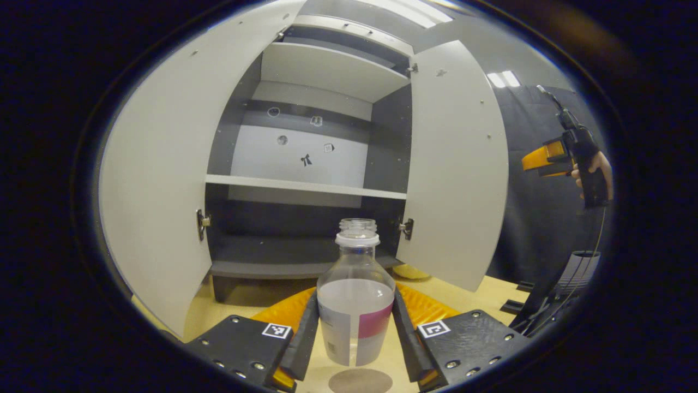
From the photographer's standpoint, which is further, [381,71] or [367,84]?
[367,84]

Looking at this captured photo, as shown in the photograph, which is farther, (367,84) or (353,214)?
(353,214)

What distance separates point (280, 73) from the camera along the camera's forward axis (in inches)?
7.66

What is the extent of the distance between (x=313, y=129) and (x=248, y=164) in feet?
0.411

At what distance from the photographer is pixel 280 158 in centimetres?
25.6

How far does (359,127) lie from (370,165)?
84 millimetres

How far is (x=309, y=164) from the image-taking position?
27.7 centimetres

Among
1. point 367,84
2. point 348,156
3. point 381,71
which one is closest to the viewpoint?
point 381,71

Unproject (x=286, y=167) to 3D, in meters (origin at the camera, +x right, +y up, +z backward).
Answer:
(-0.101, 0.059, -0.263)

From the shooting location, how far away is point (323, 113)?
265 millimetres

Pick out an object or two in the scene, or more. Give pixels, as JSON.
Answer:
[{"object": "bottle", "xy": [355, 305]}, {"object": "cabinet", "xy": [305, 180]}, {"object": "wood table", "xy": [480, 297]}]

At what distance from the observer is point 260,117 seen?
0.226m

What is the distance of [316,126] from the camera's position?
0.875ft

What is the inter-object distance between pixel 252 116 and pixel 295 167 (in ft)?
0.413

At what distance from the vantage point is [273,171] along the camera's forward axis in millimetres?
256

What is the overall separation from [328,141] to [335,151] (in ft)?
0.076

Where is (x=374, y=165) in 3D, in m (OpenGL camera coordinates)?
(0.044, 0.067, -0.296)

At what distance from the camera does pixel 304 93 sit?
24.2cm
